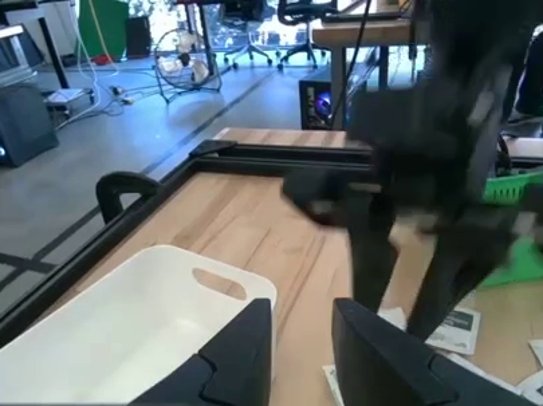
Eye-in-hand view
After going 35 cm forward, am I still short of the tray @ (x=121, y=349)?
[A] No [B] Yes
A
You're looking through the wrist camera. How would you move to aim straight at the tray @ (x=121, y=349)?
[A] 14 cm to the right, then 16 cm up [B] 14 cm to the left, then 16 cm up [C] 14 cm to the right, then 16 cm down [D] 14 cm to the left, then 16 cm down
D
